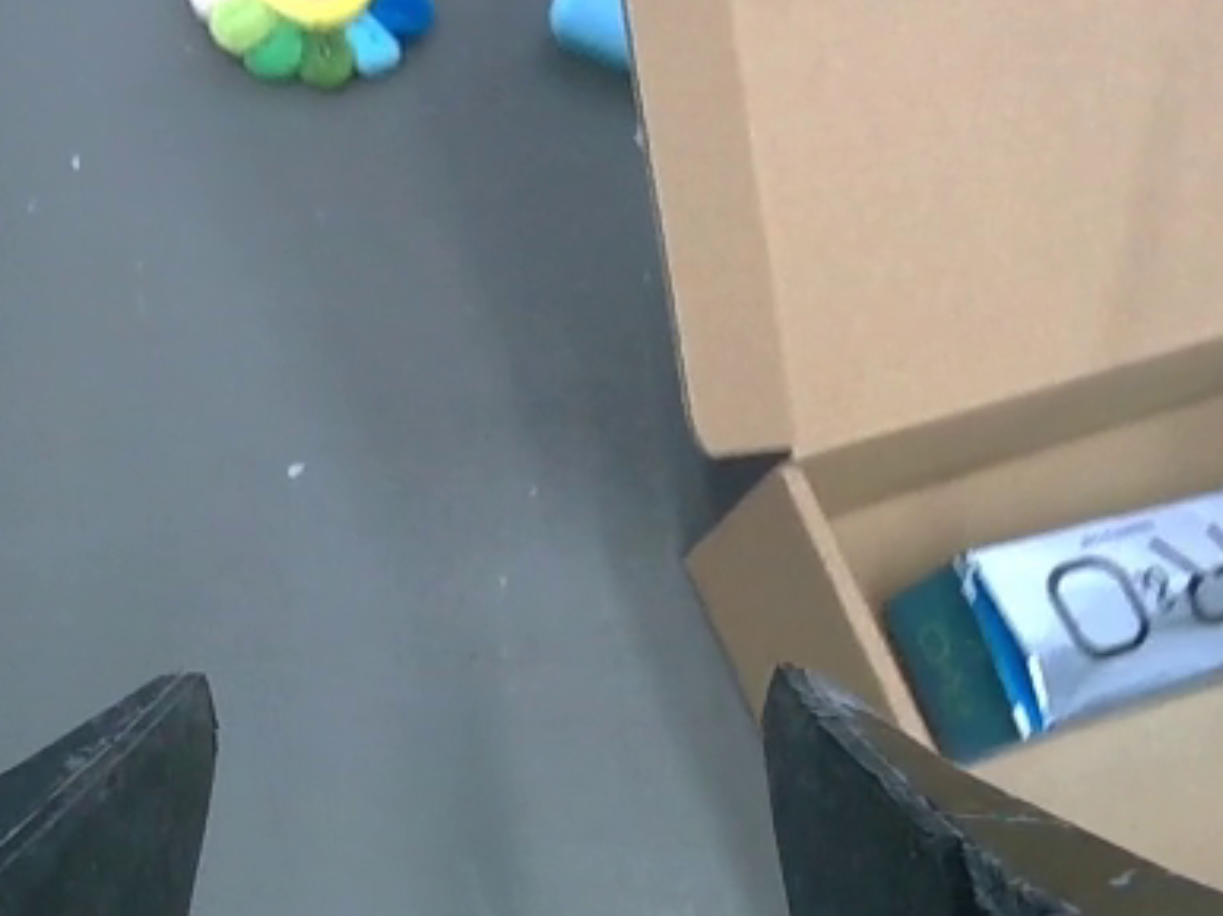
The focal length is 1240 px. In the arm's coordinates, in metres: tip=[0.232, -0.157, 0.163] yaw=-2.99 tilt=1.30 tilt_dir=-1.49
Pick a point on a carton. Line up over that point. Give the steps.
Carton: at (1062, 96)
Where the gripper would land: (322, 886)
Gap right in the picture ~ 0.156 m
Gap up in the picture ~ 0.178 m
Picture right, in the arm's axes = (cos(yaw), sin(yaw)) = (cos(-2.99), sin(-2.99)) = (-0.989, -0.151)
Picture up, in the arm's axes = (-sin(yaw), cos(yaw)) = (0.151, -0.989)
Move = gap right * picture right + gap up * picture up = 0.156 * (-0.989, -0.151) + 0.178 * (0.151, -0.989) = (-0.127, -0.200) m
Target = tip + move = (0.232, -0.157) + (-0.127, -0.200) = (0.105, -0.357) m
Distance to move = sqrt((-0.127)**2 + (-0.200)**2) = 0.237 m
Lined up before moving (within 0.02 m)? 0.237 >= 0.02, so no
